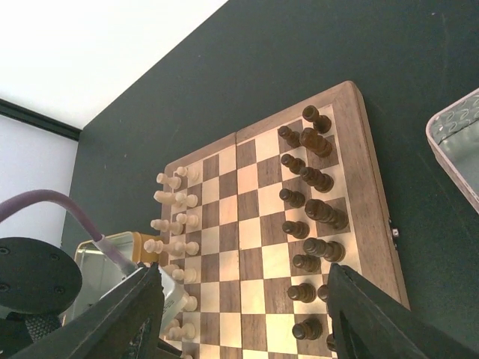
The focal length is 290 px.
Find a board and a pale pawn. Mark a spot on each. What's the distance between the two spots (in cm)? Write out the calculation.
Board: pixel (245, 317), depth ≈ 27.9 cm
Pale pawn: pixel (190, 220), depth ≈ 35.3 cm
Offset in the image plane ≈ 10.5 cm
Depth offset = 35.3 - 27.9 = 7.4 cm
Distance = √(offset in the image plane² + depth offset²) = √(10.5² + 7.4²) = 12.8 cm
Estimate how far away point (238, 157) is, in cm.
34.4
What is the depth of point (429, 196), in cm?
22.8
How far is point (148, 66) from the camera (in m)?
0.684
